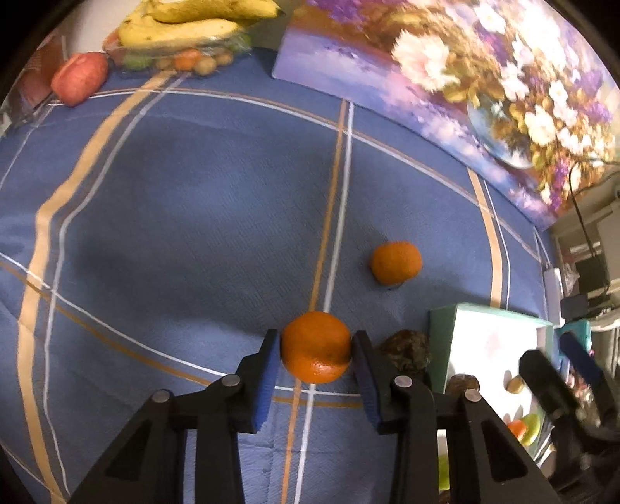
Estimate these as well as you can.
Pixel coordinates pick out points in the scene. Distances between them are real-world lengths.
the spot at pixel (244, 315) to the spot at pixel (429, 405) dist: 10.9 cm
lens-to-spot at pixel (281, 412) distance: 12.7 cm
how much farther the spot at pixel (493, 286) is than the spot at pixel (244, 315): 7.7 cm
